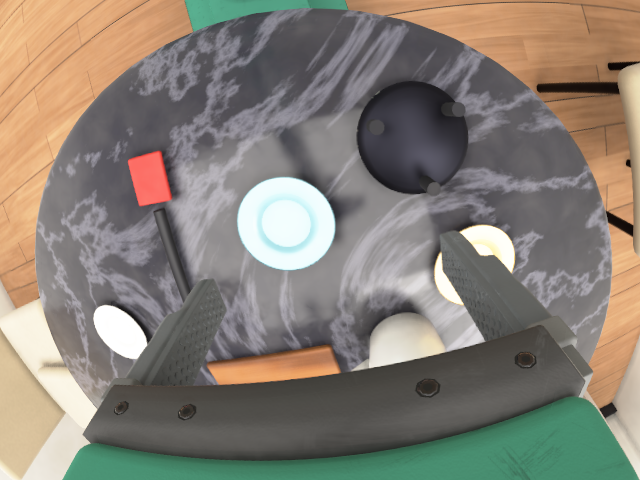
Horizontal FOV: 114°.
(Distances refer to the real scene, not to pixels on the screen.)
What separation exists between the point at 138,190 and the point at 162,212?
0.041 m

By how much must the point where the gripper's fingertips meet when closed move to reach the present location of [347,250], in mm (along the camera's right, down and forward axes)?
(29, -5, 219)

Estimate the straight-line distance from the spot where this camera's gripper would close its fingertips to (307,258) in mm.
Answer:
214

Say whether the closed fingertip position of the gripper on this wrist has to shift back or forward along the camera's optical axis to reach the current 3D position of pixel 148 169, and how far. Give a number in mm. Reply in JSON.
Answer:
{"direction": "forward", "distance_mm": 179}

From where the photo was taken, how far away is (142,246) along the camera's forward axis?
1.266ft

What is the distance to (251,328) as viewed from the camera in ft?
1.393

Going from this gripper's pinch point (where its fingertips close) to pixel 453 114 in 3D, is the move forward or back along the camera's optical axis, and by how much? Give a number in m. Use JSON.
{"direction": "forward", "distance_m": 0.109}

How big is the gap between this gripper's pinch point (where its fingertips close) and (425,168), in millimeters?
213

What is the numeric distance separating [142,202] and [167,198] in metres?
0.038

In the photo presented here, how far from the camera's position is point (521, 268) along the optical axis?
36.7 cm

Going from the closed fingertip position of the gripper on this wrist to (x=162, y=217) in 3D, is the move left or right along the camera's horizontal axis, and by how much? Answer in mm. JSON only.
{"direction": "left", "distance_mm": 193}

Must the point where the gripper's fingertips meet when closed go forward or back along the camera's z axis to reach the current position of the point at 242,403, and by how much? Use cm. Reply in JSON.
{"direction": "back", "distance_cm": 9.2}

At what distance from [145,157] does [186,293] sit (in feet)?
0.594

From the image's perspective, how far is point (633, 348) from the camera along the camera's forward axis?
1.352m

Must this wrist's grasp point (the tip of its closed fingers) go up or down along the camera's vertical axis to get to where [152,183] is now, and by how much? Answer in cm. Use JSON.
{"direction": "up", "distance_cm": 8.3}

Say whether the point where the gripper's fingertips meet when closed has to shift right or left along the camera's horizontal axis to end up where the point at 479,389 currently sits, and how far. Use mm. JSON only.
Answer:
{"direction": "right", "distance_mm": 26}

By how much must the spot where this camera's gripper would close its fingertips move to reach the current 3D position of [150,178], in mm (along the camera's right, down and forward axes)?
(-202, -89, 183)

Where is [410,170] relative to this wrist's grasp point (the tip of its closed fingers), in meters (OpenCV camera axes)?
(0.090, -0.088, 0.163)

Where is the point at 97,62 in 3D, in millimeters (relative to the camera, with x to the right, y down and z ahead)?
(-891, -711, 928)

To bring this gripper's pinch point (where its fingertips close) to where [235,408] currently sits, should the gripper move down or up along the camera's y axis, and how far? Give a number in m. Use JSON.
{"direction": "down", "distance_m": 0.018}
